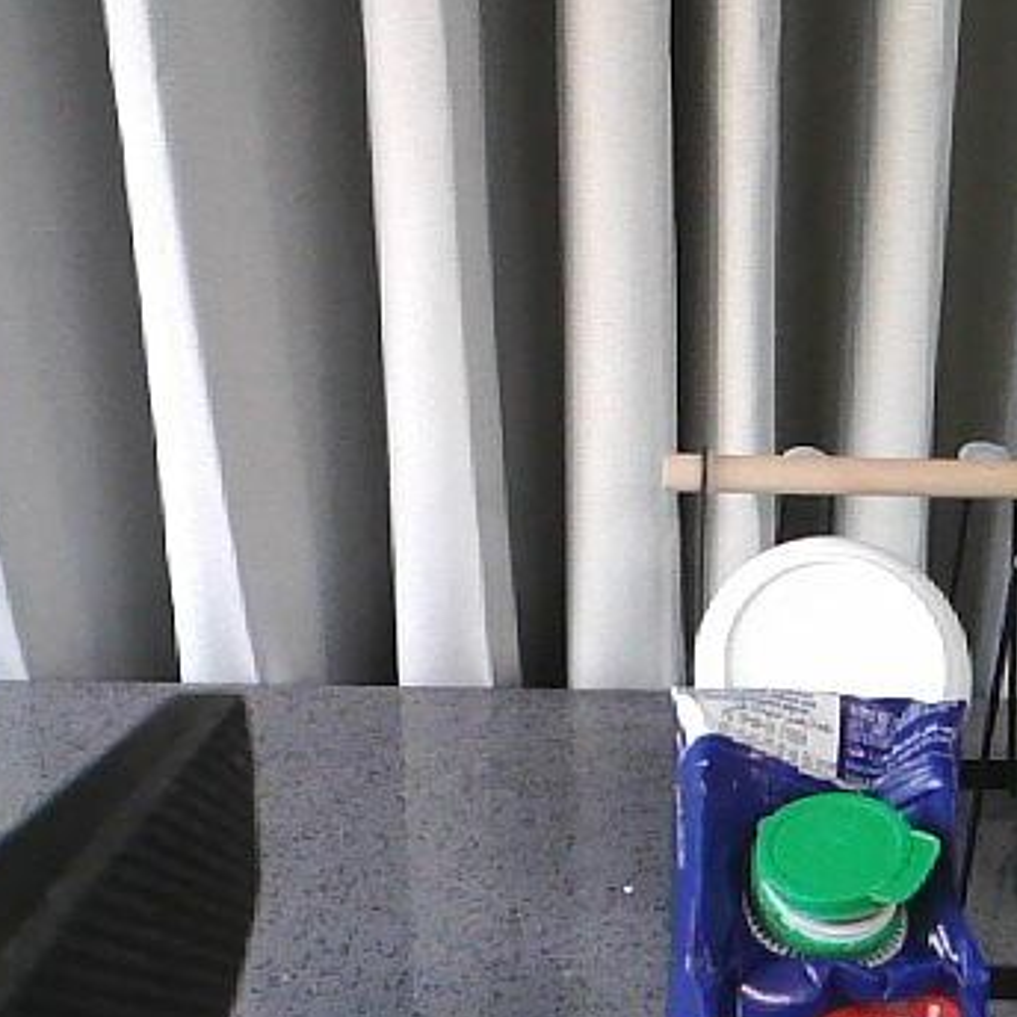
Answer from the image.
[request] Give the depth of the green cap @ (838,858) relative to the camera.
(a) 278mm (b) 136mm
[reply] a
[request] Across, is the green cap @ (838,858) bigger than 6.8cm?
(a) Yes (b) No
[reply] b
